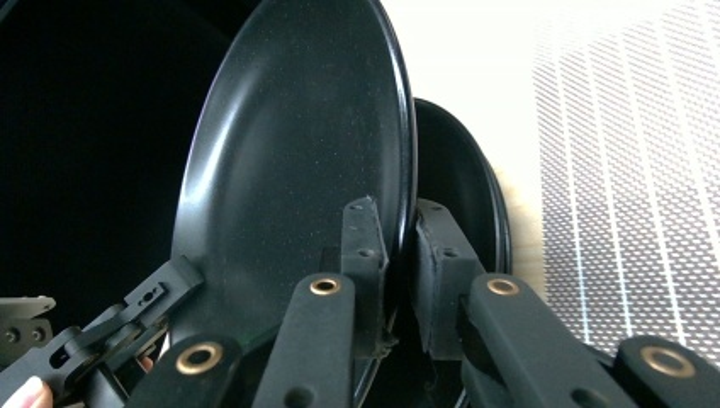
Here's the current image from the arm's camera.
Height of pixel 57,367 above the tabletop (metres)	0.116
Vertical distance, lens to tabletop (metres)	0.151
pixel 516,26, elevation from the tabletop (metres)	0.000
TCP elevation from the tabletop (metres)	0.075
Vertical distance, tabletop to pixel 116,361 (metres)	0.086
